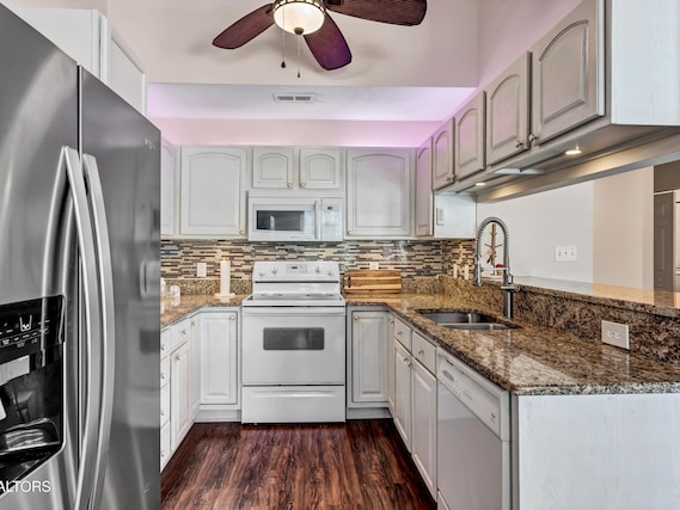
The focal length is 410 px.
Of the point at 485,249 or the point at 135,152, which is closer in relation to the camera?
the point at 135,152

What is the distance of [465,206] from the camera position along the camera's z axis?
10.2ft

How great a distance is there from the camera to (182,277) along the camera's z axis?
3.52 m

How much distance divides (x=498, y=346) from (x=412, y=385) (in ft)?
2.60

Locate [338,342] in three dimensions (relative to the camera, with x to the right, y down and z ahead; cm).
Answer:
(-1, 63, 296)

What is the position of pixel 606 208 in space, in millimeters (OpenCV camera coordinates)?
(2318, -407, 3648)

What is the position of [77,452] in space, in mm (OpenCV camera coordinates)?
(-501, 375, 759)

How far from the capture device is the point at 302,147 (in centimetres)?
332

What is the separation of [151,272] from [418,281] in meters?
2.77

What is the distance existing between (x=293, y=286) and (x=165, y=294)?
1.02m

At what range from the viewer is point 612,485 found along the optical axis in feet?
3.72

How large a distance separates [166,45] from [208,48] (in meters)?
0.28

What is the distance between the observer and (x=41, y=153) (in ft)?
2.22

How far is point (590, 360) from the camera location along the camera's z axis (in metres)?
1.41

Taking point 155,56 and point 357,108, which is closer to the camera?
point 155,56

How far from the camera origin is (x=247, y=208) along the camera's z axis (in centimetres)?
325

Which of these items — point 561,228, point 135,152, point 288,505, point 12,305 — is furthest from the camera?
point 561,228

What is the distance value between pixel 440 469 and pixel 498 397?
0.78 meters

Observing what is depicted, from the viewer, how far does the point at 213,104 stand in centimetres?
315

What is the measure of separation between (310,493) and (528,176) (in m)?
2.02

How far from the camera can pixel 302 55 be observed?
2.75 metres

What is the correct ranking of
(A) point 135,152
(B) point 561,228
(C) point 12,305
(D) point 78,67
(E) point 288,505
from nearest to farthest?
(C) point 12,305, (D) point 78,67, (A) point 135,152, (E) point 288,505, (B) point 561,228

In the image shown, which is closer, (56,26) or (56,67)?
(56,67)
